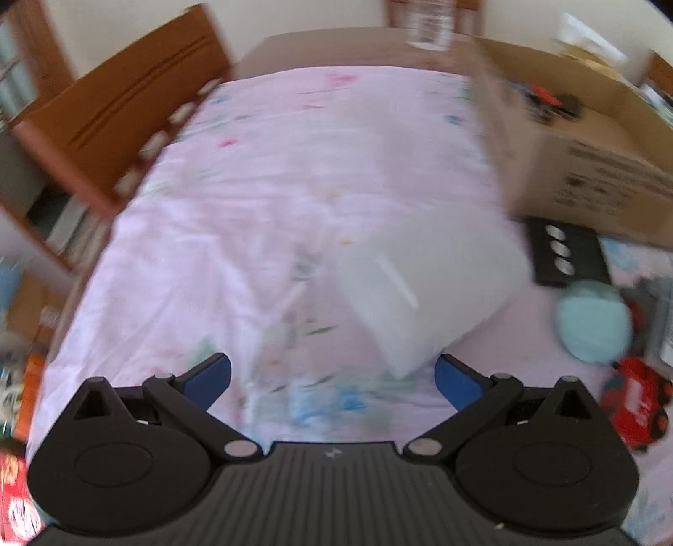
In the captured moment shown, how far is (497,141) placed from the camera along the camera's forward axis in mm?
201

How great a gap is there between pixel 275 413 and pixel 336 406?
3.0 cm

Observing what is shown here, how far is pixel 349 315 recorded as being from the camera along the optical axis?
166 millimetres

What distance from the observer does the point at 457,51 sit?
0.387 m

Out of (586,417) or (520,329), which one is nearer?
(586,417)

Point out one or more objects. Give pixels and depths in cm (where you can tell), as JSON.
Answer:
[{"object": "white translucent box", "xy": [429, 290]}, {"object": "red toy vehicle", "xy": [639, 416]}, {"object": "pale blue ball", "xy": [593, 328], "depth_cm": 12.7}]

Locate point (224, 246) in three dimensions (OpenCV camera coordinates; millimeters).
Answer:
(-72, -24, 198)

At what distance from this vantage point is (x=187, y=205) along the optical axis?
0.225 meters

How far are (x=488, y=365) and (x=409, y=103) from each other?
0.262m

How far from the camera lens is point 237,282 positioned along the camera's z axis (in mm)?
182

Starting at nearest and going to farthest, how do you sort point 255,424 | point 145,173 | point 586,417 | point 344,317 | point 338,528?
1. point 338,528
2. point 586,417
3. point 255,424
4. point 344,317
5. point 145,173

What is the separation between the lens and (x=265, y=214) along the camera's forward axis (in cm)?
20.9

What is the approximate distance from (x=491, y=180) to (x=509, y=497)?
0.228 meters

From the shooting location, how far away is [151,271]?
198 millimetres

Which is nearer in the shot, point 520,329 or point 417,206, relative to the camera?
point 520,329

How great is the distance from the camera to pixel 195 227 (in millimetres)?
211

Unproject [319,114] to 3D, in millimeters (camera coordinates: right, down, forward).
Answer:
(-14, -165, 276)

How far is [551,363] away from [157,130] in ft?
1.701
